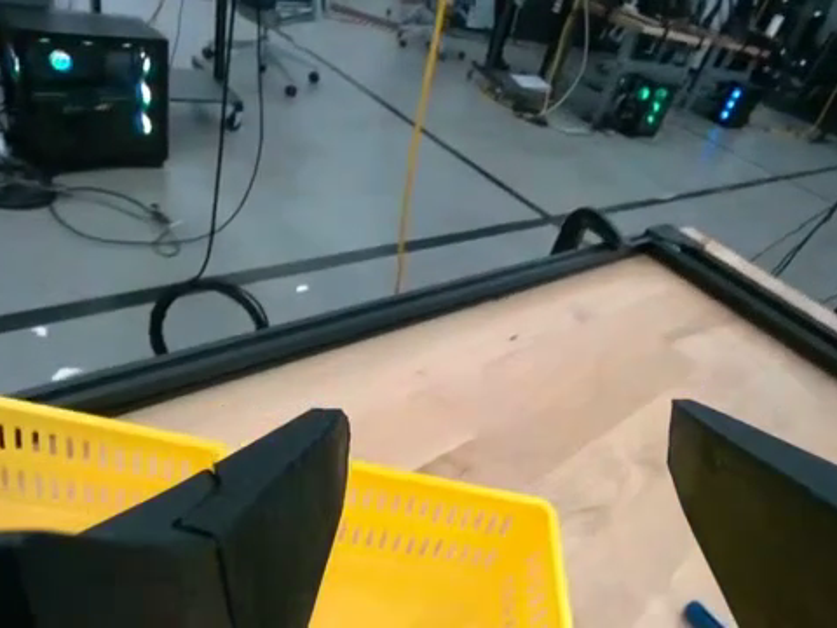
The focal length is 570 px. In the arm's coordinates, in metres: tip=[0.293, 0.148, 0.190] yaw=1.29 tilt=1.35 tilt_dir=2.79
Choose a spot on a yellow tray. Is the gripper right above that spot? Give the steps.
Yellow tray: at (6, 464)
Where the gripper would land: below the picture
Offset right in the picture: about -0.166 m
Offset up in the picture: about 0.091 m
Picture right, in the arm's axes = (cos(yaw), sin(yaw)) = (cos(1.29), sin(1.29)) = (0.277, 0.961)
Picture up, in the arm's axes = (-sin(yaw), cos(yaw)) = (-0.961, 0.277)
Move = offset right * picture right + offset up * picture up = -0.166 * (0.277, 0.961) + 0.091 * (-0.961, 0.277) = (-0.133, -0.134) m
Target = tip + move = (0.293, 0.148) + (-0.133, -0.134) = (0.160, 0.014) m
Length of the move = sqrt((-0.133)^2 + (-0.134)^2) = 0.189 m
Lined up (within 0.02 m)? 0.189 >= 0.02, so no
